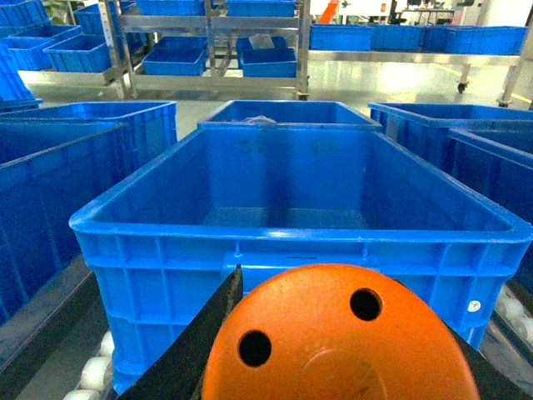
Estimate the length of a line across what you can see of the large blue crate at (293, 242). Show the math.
Real size: about 30.8 cm
Edges: (92, 269), (511, 213)
Size in the image = sqrt((511 - 92)^2 + (269 - 213)^2) = 423 px
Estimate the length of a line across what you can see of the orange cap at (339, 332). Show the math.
Real size: about 4.7 cm
Edges: (219, 332), (449, 332)
Size in the image = 449 - 219 = 230 px
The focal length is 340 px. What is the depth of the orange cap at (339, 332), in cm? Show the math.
Distance = focal length * real size / size in the image = 340 * 4.7 / 230 = 6.9 cm
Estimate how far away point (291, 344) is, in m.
0.06
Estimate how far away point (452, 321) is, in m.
0.25
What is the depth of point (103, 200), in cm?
26.2
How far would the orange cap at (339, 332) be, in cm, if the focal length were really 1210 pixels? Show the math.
Distance = focal length * real size / size in the image = 1210 * 4.7 / 230 = 24.7 cm
